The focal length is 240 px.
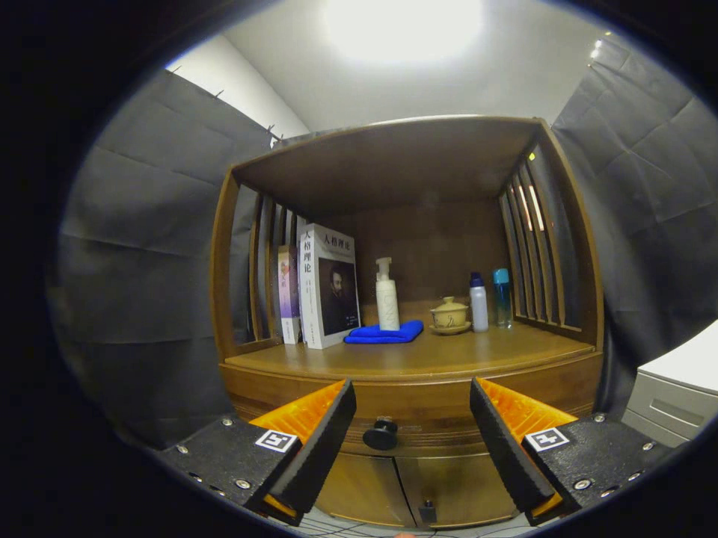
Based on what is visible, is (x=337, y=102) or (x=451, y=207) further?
(x=337, y=102)

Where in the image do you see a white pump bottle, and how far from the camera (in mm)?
[386, 296], 519 mm

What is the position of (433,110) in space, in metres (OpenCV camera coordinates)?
(0.586, -1.742, 1.769)

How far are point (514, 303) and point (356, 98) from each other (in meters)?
2.405

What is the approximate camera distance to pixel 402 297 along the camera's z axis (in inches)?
24.38

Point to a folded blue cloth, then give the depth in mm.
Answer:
(383, 334), 458 mm

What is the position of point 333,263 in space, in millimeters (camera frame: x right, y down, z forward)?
(-55, -14, 518)

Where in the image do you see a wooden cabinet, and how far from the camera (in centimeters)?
[412, 403], 23.3 centimeters

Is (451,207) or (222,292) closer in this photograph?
(222,292)

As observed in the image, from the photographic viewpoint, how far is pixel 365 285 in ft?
2.139

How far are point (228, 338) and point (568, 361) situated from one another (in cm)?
49.6

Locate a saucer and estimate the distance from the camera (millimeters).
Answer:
[451,331], 441 millimeters

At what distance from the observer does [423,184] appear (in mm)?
507

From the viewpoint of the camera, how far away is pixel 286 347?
469 millimetres

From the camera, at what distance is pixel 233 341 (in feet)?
1.211

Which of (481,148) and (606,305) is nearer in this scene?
(481,148)

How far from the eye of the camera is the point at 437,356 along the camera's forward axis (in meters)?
0.309

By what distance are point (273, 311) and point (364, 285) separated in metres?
0.259

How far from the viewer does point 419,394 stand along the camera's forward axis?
0.762 feet

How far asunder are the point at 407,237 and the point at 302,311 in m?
0.349

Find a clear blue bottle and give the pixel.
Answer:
[501, 297]

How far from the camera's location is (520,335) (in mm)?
333
